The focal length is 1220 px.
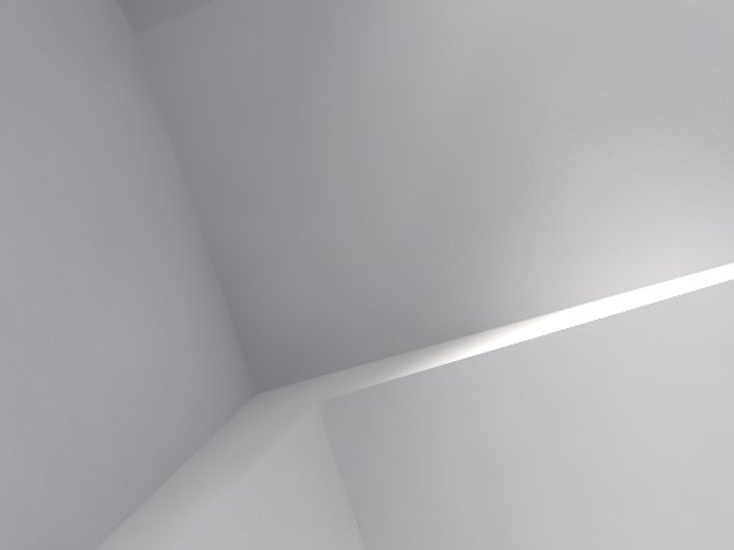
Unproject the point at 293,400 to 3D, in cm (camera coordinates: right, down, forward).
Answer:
(-17, 28, 277)

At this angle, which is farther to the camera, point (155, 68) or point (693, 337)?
point (155, 68)

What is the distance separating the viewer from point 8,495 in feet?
6.08

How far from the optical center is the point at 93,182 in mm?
2444

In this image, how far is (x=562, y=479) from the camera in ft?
8.69

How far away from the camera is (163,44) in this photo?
9.46 feet

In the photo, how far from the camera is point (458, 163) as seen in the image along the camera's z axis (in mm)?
2798

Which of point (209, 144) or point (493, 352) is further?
point (209, 144)

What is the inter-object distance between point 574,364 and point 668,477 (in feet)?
1.06

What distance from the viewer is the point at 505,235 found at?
9.21 feet

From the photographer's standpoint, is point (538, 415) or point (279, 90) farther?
point (279, 90)

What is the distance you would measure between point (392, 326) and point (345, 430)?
13.1 inches

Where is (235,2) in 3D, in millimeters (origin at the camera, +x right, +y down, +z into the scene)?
(-302, -628, 2834)

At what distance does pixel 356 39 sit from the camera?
110 inches

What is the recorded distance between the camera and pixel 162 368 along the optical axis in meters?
2.51

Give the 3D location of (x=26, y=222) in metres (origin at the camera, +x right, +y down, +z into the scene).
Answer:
(-0.59, -0.09, 2.15)

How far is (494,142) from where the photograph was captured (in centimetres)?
278

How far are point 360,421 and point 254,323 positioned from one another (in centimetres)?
44

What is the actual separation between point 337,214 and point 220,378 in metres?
0.47

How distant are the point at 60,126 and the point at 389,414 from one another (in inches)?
36.0

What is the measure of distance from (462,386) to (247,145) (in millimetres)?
773
